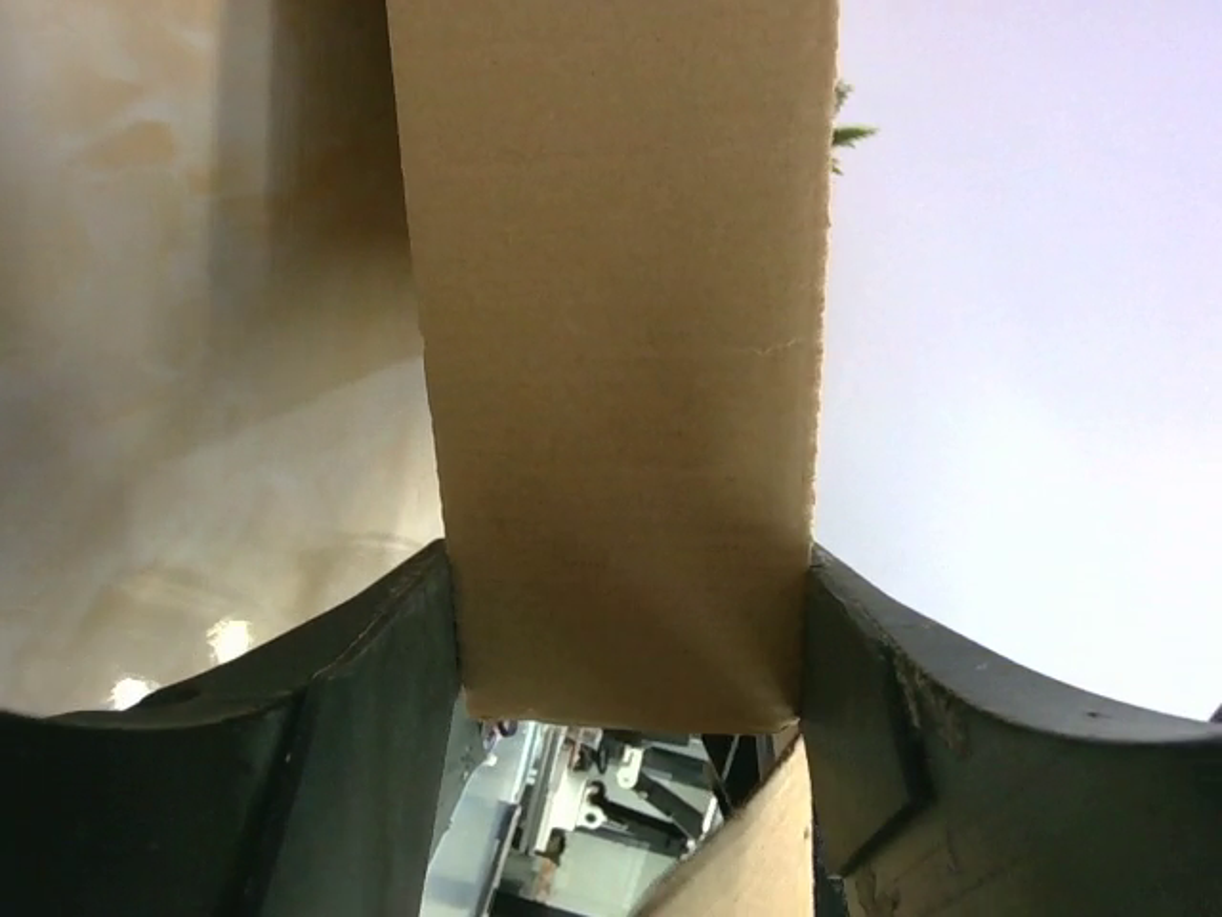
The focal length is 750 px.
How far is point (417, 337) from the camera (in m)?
0.229
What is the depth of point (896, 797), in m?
0.084
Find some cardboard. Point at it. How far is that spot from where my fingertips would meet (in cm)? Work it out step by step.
Where the fingertips would meet: at (625, 556), depth: about 14.9 cm
Cardboard: at (617, 157), depth: about 10.8 cm
Forward = object depth - fingertip depth = 10.8 - 14.9 = -4.1 cm
Right of the fingertips: about -0.1 cm
Down from the fingertips: about -6.3 cm
Distance = sqrt(forward^2 + right^2 + down^2) = sqrt((-4.1)^2 + (-0.1)^2 + (-6.3)^2) = 7.5 cm
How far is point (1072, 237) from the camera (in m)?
0.738
